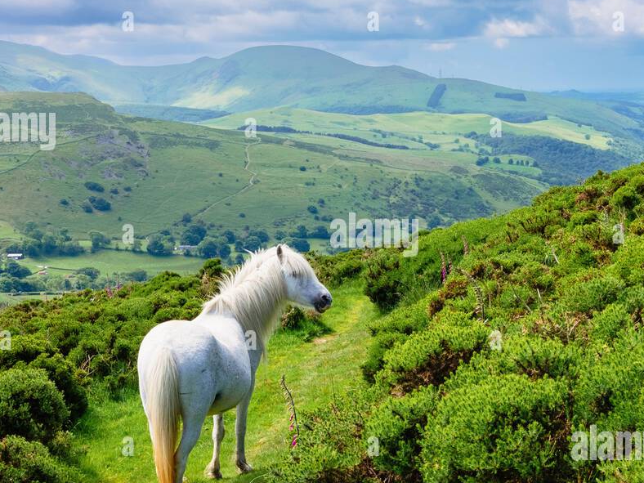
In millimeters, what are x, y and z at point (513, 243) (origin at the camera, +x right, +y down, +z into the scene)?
(4718, 42, 15549)

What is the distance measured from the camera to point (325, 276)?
24.7 metres

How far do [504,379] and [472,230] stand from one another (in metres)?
15.0

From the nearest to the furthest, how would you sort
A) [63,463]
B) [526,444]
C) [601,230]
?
1. [526,444]
2. [63,463]
3. [601,230]

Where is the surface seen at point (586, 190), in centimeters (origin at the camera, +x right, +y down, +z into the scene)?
(742, -144, 1764)

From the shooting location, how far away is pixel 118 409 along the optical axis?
13.3 m

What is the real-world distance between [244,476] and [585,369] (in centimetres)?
578

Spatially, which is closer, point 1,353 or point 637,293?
point 637,293

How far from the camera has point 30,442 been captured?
9821 millimetres

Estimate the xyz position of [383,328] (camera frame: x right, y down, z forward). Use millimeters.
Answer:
(1159, 1620, 11911)

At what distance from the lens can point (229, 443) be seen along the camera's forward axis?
36.8 feet

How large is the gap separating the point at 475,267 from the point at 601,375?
7796 millimetres

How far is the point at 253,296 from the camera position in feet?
32.5

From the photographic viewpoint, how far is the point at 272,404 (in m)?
12.9

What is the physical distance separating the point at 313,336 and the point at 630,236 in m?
10.0

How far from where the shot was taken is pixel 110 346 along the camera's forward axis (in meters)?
15.7

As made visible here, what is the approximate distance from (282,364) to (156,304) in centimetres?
471

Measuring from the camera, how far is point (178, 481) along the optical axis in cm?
827

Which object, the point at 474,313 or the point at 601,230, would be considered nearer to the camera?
the point at 474,313

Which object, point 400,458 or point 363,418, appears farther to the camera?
point 363,418

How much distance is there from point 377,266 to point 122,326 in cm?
753

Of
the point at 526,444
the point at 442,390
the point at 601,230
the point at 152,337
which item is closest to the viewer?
the point at 526,444

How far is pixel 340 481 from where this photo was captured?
5.63m
